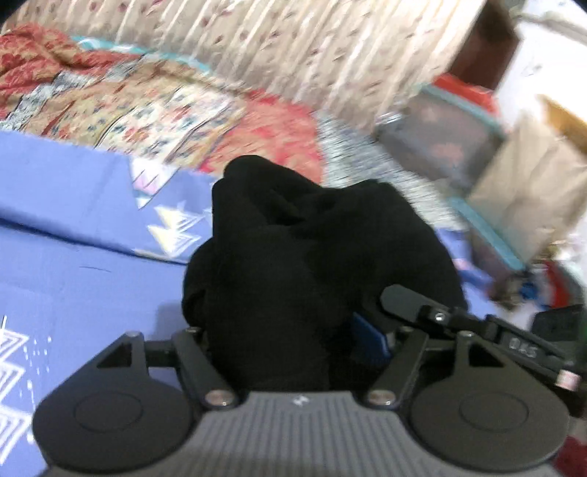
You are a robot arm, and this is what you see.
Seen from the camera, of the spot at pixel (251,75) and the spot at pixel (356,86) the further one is the spot at pixel (356,86).
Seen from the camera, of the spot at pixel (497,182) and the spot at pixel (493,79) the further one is the spot at pixel (493,79).
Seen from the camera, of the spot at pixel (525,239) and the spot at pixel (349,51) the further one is the spot at pixel (349,51).
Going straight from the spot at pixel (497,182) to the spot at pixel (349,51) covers 0.883m.
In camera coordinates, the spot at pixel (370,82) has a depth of 1.169m.
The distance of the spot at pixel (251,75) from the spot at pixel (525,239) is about 1.235m.
